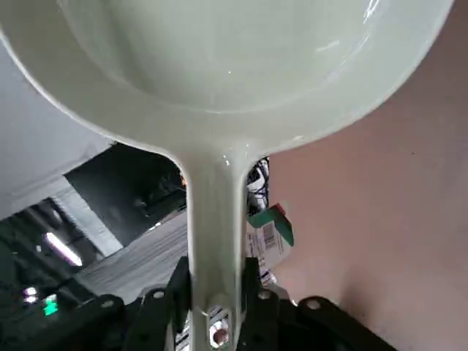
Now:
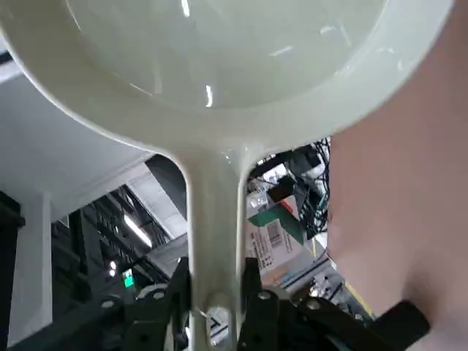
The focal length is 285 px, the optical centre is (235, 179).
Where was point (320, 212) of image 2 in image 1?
hidden
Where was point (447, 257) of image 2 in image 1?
[380, 266]
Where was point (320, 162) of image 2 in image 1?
[259, 177]
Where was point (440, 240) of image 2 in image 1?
[374, 250]
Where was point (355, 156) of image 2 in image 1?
[294, 168]
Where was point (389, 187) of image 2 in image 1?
[327, 199]
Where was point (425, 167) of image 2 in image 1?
[361, 179]
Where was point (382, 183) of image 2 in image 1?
[320, 195]
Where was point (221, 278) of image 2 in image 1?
moved
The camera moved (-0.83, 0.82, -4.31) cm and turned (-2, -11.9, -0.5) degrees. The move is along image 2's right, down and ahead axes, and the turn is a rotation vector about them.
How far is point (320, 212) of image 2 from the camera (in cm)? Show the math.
In image 1: hidden, so can't triangulate
Estimated depth ≈ 103.8 cm
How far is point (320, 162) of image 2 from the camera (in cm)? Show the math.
In image 1: (259, 177)
Lens distortion: small
Without the rotation = (259, 177) rotated by (2, 11.9, 0.5) degrees = (321, 167)
Disparity in y = 167 - 162 = 5 px, too small to triangulate
Estimated depth ≈ 83.9 cm
